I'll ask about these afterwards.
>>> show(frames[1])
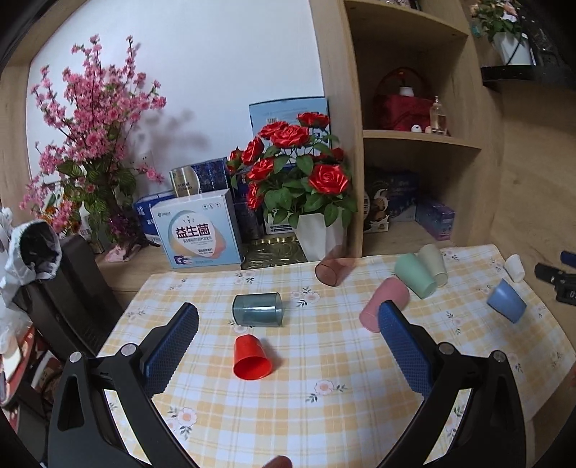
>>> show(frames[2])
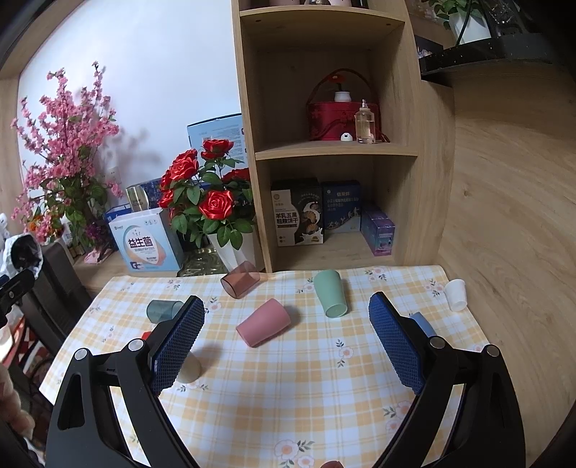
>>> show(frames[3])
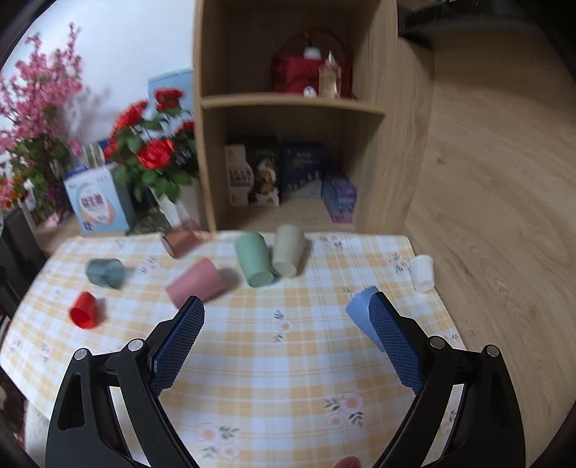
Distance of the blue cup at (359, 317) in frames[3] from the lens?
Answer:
about 345 millimeters
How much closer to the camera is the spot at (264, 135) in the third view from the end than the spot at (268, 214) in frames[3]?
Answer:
266 millimeters
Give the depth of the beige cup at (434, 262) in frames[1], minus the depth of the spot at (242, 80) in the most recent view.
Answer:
-155 millimeters
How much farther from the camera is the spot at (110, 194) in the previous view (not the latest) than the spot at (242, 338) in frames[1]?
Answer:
561 millimeters
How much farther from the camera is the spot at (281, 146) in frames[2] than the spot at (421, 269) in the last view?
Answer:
142 millimeters
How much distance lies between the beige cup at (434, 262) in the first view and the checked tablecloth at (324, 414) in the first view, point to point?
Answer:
about 424 millimeters
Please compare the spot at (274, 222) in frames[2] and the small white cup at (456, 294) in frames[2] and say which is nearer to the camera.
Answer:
the small white cup at (456, 294) in frames[2]
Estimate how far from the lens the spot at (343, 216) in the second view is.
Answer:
about 853 millimeters
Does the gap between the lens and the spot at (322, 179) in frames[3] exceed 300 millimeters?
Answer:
yep
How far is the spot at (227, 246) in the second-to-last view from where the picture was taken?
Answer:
about 603 millimeters
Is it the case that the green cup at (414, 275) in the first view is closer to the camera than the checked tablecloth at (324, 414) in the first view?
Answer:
nope
